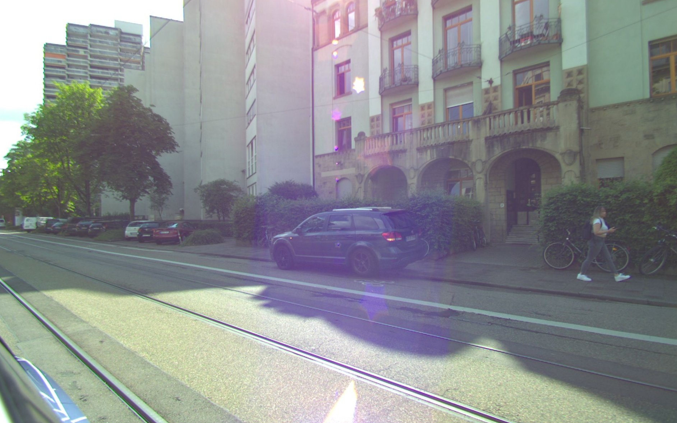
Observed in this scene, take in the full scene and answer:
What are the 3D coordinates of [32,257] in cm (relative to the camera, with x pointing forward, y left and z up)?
(1502, 1300, -191)

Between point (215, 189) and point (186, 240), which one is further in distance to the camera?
point (215, 189)

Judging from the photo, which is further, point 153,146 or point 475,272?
point 153,146

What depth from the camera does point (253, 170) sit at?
35.0m

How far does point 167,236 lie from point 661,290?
71.8 ft

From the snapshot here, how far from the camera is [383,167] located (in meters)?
17.9

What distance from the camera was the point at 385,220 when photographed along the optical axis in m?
8.44

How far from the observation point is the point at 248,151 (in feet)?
109

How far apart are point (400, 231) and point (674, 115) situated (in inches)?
441

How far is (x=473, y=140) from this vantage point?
14.7 metres

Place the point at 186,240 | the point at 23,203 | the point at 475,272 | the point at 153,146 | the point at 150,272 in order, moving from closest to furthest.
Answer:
1. the point at 475,272
2. the point at 150,272
3. the point at 186,240
4. the point at 153,146
5. the point at 23,203

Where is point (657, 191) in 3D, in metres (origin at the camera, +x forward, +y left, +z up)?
(8.04, -7.08, 0.42)

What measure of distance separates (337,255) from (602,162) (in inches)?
448

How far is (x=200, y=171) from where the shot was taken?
1507 inches

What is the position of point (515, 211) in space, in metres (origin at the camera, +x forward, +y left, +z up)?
(16.62, -8.16, 0.01)

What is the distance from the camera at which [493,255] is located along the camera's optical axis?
12.0 metres

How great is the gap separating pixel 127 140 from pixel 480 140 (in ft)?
85.5

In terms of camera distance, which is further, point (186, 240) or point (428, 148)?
point (186, 240)

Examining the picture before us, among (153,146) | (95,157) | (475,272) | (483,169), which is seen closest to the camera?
(475,272)

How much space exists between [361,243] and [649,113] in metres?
11.8

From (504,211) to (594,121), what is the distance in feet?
15.0

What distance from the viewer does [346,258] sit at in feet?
29.5

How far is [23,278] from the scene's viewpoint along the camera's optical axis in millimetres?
9169
